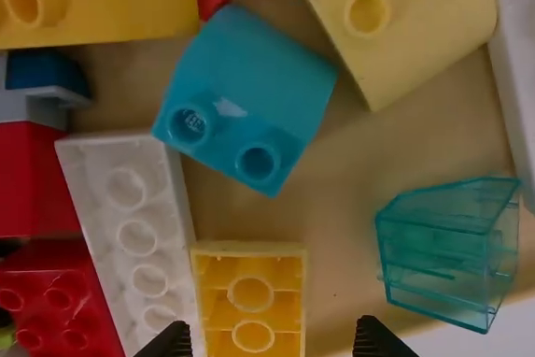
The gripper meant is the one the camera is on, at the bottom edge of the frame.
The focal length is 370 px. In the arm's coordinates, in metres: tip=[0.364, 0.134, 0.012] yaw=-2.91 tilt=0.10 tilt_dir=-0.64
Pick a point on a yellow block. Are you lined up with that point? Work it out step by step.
Yellow block: pixel (250, 310)
Spot straight below the gripper: (277, 298)
Gap right in the image ≈ -0.008 m
Gap up in the image ≈ -0.004 m
Image right, in the arm's axes = (cos(yaw), sin(yaw)) = (cos(-2.91), sin(-2.91)) = (-0.973, -0.230)
Image up, in the arm's axes = (-sin(yaw), cos(yaw)) = (0.230, -0.973)
Move = gap right · image right + gap up · image up = -0.008 · (-0.973, -0.230) + (-0.004) · (0.230, -0.973) = (0.007, 0.006) m
Goal = tip + move = (0.364, 0.134) + (0.007, 0.006) = (0.371, 0.140) m
Length of the move = √(0.007² + 0.006²) = 0.009 m
Lined up (within 0.02 m)? 0.009 < 0.02, so yes
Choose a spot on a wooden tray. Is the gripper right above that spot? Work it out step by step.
Wooden tray: pixel (338, 250)
Spot straight below the gripper: (277, 298)
Gap right in the image ≈ 0.020 m
Gap up in the image ≈ 0.008 m
Image right, in the arm's axes = (cos(yaw), sin(yaw)) = (cos(-2.91), sin(-2.91)) = (-0.973, -0.230)
Image up, in the arm's axes = (-sin(yaw), cos(yaw)) = (0.230, -0.973)
Move = gap right · image right + gap up · image up = 0.020 · (-0.973, -0.230) + 0.008 · (0.230, -0.973) = (-0.018, -0.012) m
Goal = tip + move = (0.364, 0.134) + (-0.018, -0.012) = (0.346, 0.122) m
Length of the move = √((-0.018)² + (-0.012)²) = 0.022 m
Lined up (within 0.02 m)? 0.022 ≥ 0.02, so no
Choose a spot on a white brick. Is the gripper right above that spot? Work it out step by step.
White brick: pixel (138, 233)
Spot straight below the gripper: (277, 298)
Gap right in the image ≈ -0.042 m
Gap up in the image ≈ 0.019 m
Image right, in the arm's axes = (cos(yaw), sin(yaw)) = (cos(-2.91), sin(-2.91)) = (-0.973, -0.230)
Image up, in the arm's axes = (-sin(yaw), cos(yaw)) = (0.230, -0.973)
Move = gap right · image right + gap up · image up = -0.042 · (-0.973, -0.230) + 0.019 · (0.230, -0.973) = (0.045, -0.009) m
Goal = tip + move = (0.364, 0.134) + (0.045, -0.009) = (0.409, 0.125) m
Length of the move = √(0.045² + (-0.009)²) = 0.046 m
Lined up (within 0.02 m)? 0.046 ≥ 0.02, so no
